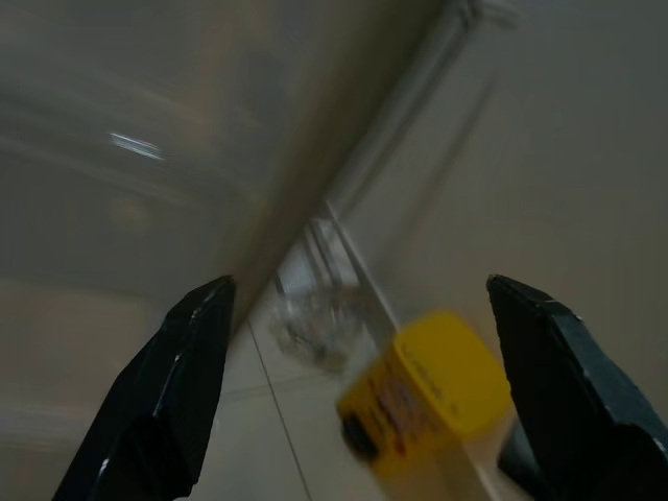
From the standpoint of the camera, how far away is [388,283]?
1.066 metres

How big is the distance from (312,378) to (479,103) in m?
0.698

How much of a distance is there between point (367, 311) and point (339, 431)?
0.317 meters

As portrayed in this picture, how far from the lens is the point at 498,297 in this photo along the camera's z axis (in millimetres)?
104

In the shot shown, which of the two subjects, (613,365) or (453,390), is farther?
(453,390)

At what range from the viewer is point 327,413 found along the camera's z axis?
90.4 cm

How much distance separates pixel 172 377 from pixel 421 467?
3.020ft

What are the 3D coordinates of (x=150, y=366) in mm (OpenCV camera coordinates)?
(-32, 20, 73)

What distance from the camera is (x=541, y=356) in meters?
0.082

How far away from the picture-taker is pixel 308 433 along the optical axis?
860mm

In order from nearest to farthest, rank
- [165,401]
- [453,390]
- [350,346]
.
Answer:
1. [165,401]
2. [453,390]
3. [350,346]

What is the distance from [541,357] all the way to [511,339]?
13 mm

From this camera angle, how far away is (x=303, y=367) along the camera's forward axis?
3.103ft

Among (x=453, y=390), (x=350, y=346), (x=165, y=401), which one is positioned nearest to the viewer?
(x=165, y=401)

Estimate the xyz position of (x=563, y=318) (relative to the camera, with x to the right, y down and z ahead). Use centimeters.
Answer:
(4.5, 1.3, 8.1)

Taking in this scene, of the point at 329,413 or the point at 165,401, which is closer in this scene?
the point at 165,401

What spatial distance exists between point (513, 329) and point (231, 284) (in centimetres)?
6.9

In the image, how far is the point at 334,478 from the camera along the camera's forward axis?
0.829 m

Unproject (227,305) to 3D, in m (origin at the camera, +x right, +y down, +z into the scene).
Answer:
(-0.027, 0.013, 0.104)

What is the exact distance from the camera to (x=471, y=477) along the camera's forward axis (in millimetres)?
841

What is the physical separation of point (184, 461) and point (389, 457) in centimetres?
84.5

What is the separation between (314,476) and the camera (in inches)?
31.98

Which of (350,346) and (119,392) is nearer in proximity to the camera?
(119,392)
